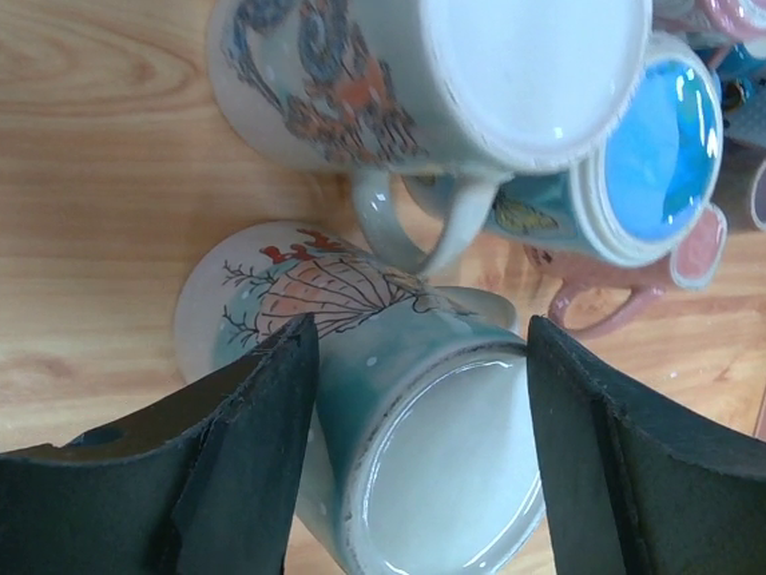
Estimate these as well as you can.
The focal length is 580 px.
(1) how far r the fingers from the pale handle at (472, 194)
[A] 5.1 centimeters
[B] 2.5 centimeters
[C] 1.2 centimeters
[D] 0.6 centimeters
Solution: [A]
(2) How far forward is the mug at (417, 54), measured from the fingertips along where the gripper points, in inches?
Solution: 1.2 inches
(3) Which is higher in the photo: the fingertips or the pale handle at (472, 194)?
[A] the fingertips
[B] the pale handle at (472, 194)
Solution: [B]
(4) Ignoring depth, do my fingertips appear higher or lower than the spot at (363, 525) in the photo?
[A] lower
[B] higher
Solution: [B]
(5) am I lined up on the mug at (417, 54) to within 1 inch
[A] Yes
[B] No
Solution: [B]
